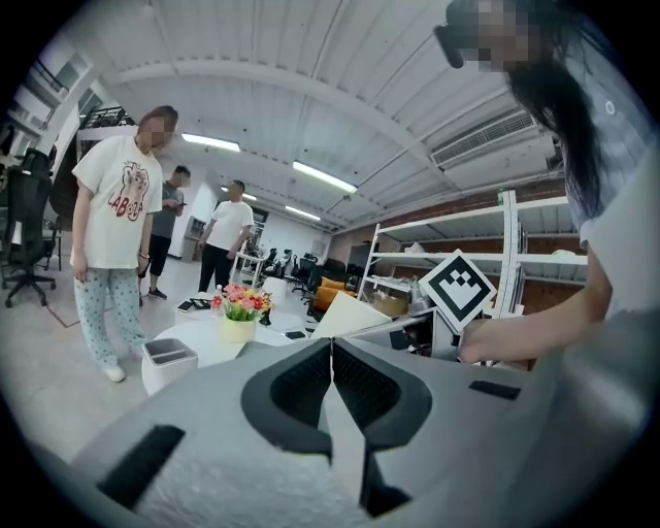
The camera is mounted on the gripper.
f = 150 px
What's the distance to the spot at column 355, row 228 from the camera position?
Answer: Around 4.935 meters.
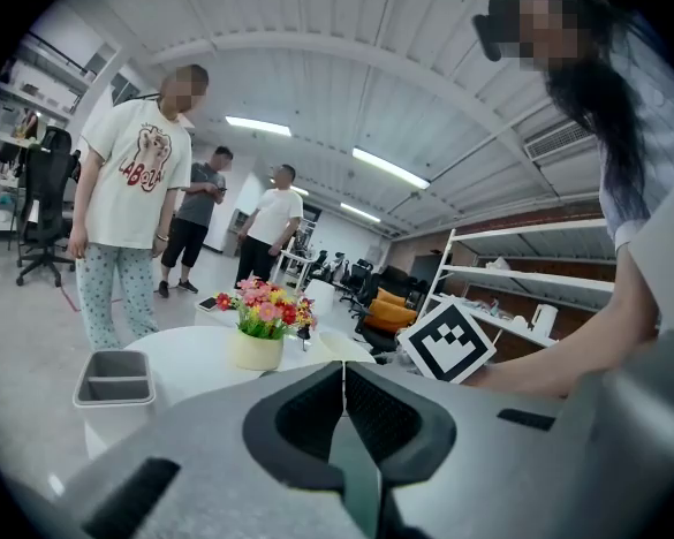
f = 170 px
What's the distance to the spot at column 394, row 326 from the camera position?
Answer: Around 1.694 meters.
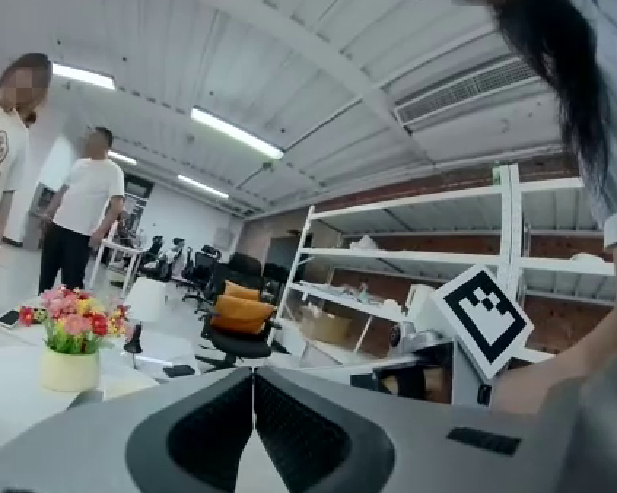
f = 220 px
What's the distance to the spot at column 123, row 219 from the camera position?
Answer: Around 2.456 meters.
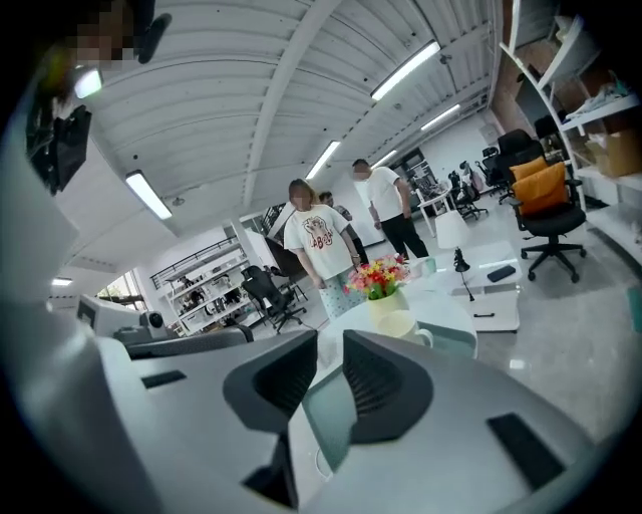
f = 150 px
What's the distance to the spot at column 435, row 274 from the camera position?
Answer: Around 0.915 meters.
